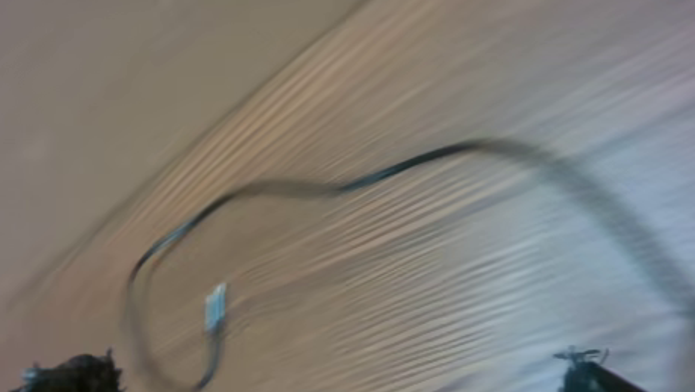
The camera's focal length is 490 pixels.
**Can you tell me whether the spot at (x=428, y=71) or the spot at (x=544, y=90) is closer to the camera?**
The spot at (x=544, y=90), it seems.

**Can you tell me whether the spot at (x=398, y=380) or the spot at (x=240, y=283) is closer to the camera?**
The spot at (x=398, y=380), it seems.

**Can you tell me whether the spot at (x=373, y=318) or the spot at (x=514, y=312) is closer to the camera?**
The spot at (x=514, y=312), it seems.

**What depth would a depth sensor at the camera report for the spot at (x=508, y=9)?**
The spot at (x=508, y=9) sits about 28.5 centimeters away.

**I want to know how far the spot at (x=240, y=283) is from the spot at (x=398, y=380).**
Just about 15.2 centimeters.

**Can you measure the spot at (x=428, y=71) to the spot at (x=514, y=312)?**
They're about 15.4 centimeters apart.

